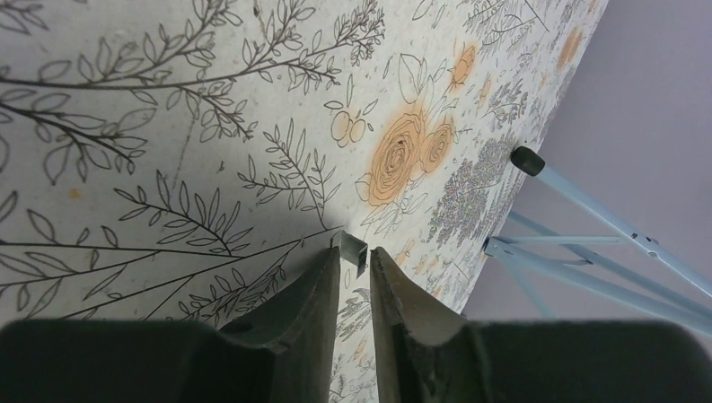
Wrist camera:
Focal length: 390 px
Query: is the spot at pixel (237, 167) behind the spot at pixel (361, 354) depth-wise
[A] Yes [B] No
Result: B
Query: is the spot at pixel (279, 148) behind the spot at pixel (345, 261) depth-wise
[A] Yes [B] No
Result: B
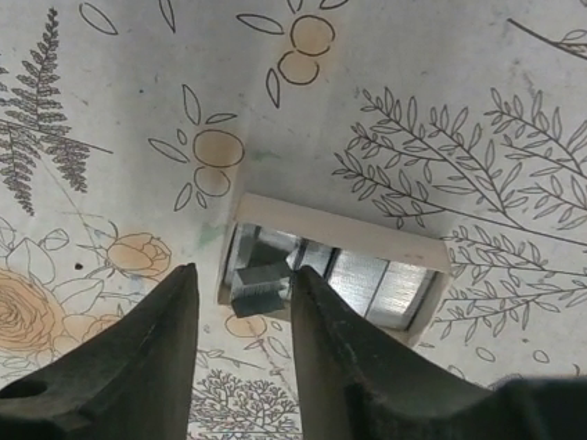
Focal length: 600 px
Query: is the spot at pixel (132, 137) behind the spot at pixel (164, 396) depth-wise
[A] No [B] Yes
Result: B
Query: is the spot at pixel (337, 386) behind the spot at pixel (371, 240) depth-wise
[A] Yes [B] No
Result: B
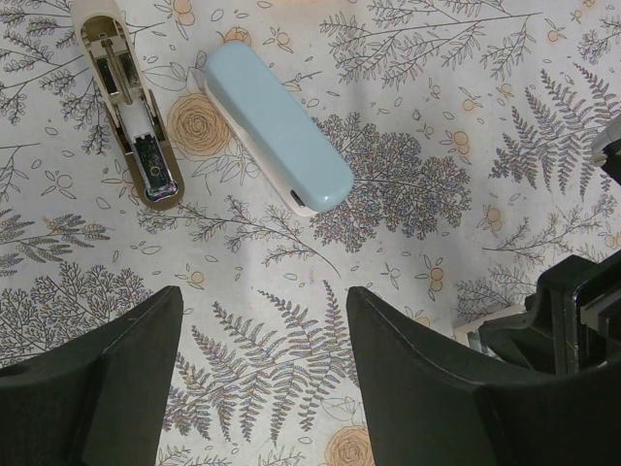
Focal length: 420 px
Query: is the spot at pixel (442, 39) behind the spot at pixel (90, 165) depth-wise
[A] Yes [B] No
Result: A
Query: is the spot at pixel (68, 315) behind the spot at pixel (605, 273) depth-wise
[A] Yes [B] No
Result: A
